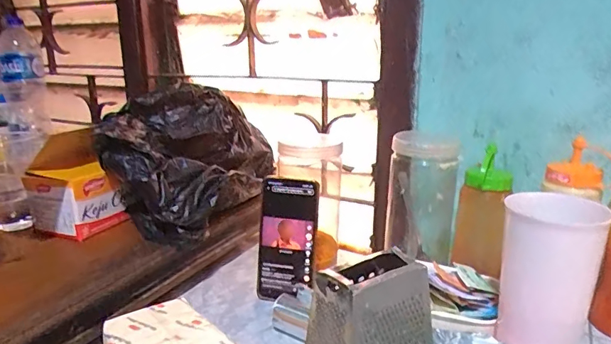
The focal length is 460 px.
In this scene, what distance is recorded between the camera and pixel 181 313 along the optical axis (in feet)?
1.504

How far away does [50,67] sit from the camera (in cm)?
113.3

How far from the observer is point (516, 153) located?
0.621 m

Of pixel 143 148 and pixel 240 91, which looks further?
pixel 240 91

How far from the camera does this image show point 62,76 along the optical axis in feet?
3.667

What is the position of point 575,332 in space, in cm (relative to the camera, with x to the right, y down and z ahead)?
(25.2, 15.1, 42.9)

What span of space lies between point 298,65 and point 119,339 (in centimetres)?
56.3

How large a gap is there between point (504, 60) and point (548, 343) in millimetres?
344

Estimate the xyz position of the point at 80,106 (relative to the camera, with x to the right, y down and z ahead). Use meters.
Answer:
(-0.553, -0.160, 1.128)

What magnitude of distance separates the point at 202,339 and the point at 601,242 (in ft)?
1.194

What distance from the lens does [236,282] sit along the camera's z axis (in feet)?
2.191

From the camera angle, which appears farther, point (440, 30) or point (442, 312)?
point (440, 30)

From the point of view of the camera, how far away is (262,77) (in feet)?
2.704

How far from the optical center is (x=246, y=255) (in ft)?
2.463

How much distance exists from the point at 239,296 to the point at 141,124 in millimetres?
279

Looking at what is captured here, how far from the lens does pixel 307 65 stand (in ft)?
2.755

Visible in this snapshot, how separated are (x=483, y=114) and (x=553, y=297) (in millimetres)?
277

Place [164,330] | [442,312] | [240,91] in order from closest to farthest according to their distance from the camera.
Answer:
1. [164,330]
2. [442,312]
3. [240,91]

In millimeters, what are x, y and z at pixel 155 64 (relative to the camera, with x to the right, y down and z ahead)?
(-301, -216, 919)

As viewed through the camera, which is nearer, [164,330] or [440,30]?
[164,330]

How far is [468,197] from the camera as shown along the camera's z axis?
1.969 feet

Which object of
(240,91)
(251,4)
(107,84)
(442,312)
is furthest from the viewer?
(107,84)

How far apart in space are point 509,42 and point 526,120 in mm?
104
